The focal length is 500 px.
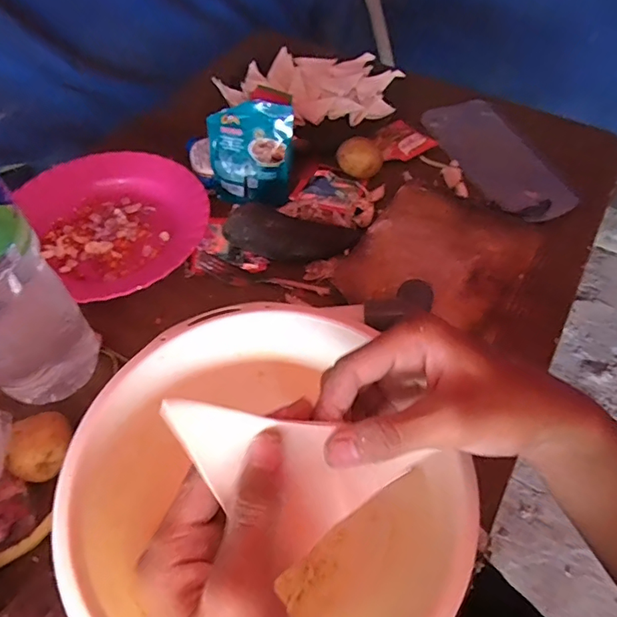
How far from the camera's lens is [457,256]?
52.8 centimetres

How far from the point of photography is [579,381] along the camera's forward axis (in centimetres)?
134.9

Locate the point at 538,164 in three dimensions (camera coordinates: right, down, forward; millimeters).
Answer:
(291, -182, 630)

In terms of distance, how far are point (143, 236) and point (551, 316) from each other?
0.440 meters

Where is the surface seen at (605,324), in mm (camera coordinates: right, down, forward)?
(875, 48, 1463)

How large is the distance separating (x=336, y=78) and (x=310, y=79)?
0.121 feet

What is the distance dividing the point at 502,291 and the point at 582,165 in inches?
9.83

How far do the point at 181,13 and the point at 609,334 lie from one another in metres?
1.388

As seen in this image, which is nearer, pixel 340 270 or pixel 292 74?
pixel 340 270

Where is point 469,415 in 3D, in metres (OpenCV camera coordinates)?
(0.072, 0.048, 0.223)

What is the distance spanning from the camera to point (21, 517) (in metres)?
0.369

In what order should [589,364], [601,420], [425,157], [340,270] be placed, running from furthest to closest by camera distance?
[589,364]
[425,157]
[340,270]
[601,420]

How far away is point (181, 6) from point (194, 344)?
92.1 centimetres

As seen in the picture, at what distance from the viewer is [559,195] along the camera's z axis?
1.924 feet

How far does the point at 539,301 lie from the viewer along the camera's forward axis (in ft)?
1.672

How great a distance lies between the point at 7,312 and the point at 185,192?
0.849 ft

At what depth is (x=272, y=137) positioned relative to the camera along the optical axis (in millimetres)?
526

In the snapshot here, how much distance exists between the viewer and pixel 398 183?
0.598 m

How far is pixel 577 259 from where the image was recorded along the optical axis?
0.542m

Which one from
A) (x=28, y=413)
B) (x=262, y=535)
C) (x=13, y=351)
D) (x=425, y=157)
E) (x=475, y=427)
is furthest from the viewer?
(x=425, y=157)

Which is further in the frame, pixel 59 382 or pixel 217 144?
pixel 217 144

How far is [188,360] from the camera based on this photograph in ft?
1.203

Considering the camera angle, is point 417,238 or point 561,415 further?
point 417,238
